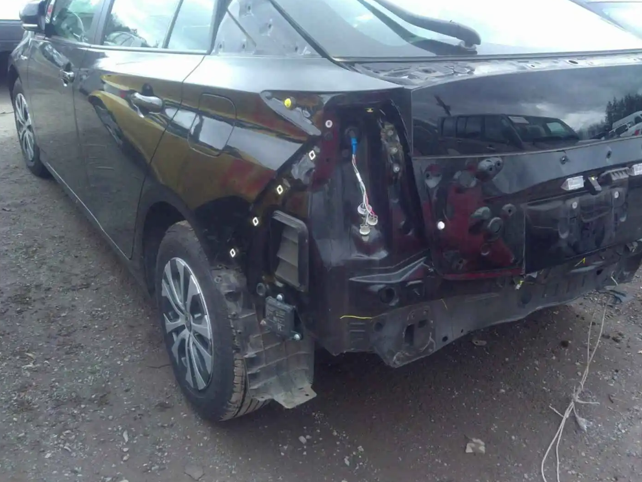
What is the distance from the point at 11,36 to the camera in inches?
286

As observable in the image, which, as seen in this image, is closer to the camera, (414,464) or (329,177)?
(329,177)

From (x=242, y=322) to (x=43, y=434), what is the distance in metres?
1.01

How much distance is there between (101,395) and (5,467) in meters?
0.46

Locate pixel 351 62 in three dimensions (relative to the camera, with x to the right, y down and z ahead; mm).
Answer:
(98, -576, 2075)

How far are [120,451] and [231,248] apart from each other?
0.96 m

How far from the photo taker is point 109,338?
10.7 ft

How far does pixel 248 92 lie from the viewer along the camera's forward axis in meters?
2.05

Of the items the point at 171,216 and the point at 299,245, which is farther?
the point at 171,216

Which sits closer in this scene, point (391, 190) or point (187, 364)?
point (391, 190)

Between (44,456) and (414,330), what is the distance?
1.49 meters

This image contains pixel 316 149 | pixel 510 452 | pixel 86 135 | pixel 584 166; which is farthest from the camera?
pixel 86 135

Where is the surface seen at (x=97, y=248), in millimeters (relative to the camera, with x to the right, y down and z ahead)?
(-1390, 43, 4164)

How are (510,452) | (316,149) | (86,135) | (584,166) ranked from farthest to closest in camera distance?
(86,135)
(510,452)
(584,166)
(316,149)

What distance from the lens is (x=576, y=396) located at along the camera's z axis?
2892 mm

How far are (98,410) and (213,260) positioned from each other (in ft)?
3.03

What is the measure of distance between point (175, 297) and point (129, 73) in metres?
0.97

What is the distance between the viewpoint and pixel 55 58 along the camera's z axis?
378 centimetres

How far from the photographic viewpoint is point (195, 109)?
2348 millimetres

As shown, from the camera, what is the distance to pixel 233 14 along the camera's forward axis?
7.82ft

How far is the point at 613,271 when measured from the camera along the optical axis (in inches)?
104

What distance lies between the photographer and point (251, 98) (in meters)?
2.04

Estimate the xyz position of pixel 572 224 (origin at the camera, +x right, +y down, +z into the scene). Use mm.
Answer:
(874, -55, 2199)
